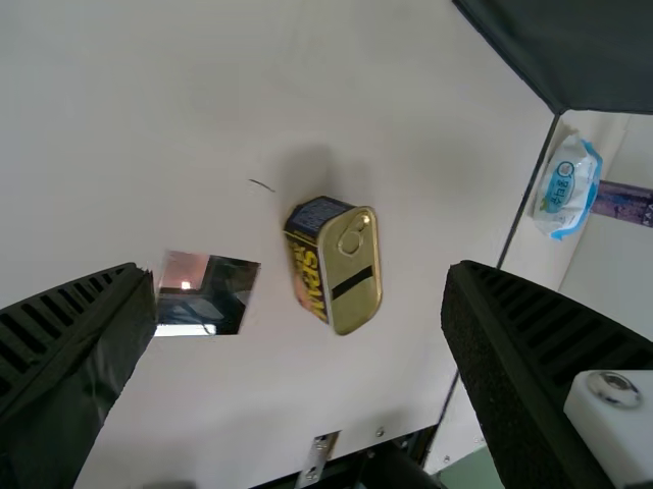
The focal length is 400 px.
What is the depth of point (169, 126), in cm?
22.6
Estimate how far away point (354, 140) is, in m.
0.315
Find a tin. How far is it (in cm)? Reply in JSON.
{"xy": [332, 236], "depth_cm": 26.9}
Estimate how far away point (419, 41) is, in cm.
32.4
